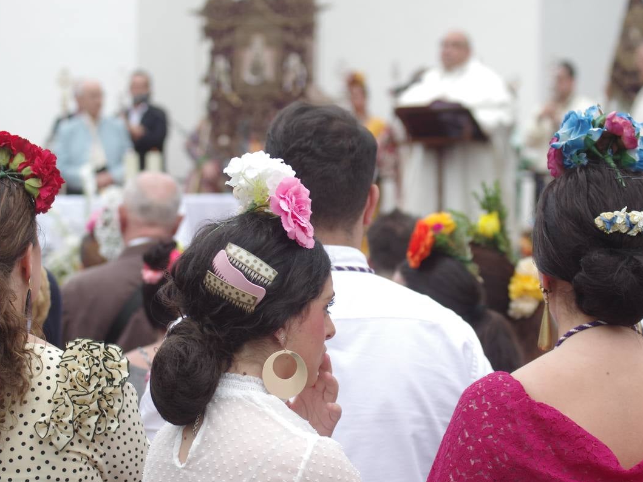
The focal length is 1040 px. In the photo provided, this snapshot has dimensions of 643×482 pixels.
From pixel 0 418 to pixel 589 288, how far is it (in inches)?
40.5

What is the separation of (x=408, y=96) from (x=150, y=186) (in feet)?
14.4

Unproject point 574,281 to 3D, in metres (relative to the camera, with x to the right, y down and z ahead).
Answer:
(0.44, 0.07, 1.81)

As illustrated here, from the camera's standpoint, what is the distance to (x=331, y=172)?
2466mm

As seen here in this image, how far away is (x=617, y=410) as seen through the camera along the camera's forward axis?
1.73 m

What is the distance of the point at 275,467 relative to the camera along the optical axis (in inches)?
63.2

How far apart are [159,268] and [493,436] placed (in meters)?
1.81

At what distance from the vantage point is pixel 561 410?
1.72 m

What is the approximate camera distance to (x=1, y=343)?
1.78m

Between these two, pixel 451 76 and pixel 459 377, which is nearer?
pixel 459 377

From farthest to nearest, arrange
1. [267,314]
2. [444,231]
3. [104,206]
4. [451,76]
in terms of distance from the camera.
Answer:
[451,76] → [104,206] → [444,231] → [267,314]

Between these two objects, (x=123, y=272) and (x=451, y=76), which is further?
(x=451, y=76)

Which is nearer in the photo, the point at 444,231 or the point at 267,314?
the point at 267,314

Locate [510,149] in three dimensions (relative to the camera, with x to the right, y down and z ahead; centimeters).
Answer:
(154, -75, 842)

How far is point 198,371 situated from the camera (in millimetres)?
1673

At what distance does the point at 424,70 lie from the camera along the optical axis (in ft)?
30.9

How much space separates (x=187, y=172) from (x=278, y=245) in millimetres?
12227

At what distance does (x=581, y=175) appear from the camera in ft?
6.16

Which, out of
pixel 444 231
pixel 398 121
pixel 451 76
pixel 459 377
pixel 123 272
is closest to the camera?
pixel 459 377

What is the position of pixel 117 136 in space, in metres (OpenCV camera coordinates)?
(-2.04, -1.04, 10.37)

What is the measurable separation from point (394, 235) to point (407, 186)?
4.37 metres

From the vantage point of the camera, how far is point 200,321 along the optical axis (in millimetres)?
1759

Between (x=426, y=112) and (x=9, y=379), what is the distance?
5304 mm
